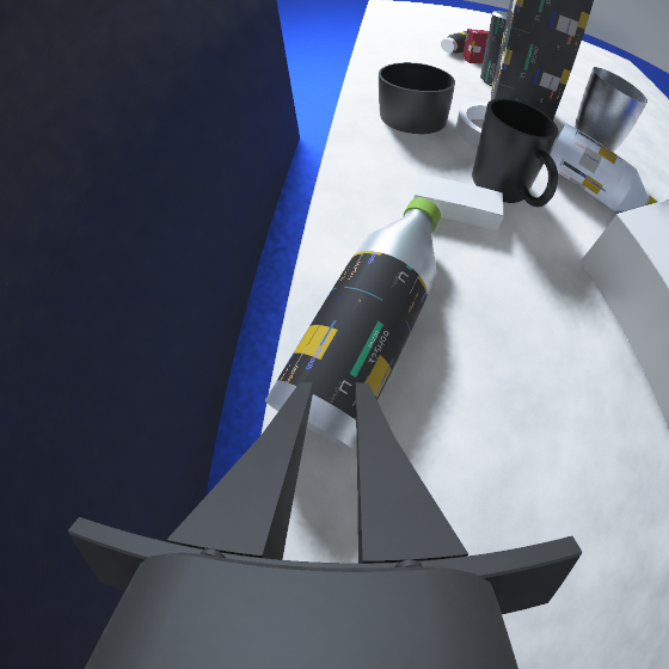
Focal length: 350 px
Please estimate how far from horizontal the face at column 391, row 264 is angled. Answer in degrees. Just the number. 6
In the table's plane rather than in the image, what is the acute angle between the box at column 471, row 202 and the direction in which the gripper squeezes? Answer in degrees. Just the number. 14
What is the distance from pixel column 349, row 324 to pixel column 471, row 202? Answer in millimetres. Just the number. 190
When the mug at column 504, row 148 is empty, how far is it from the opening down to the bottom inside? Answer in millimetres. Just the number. 87
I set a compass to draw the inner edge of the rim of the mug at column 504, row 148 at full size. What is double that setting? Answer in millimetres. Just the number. 67
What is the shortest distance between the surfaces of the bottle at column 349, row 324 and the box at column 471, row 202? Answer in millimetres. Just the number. 25
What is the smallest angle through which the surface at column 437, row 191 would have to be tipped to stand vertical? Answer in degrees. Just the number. 90
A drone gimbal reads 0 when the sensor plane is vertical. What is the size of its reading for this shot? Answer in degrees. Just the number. 66
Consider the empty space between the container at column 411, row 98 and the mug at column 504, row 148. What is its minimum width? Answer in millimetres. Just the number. 71
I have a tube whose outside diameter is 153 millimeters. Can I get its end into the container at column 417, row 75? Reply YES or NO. NO
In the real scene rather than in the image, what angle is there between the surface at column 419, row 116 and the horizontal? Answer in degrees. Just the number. 87
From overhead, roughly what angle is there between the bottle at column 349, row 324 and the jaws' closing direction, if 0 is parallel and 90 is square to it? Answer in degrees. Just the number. 63
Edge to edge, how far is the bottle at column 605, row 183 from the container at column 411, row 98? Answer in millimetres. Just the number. 136
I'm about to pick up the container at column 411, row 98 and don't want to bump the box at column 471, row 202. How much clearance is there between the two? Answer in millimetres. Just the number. 107
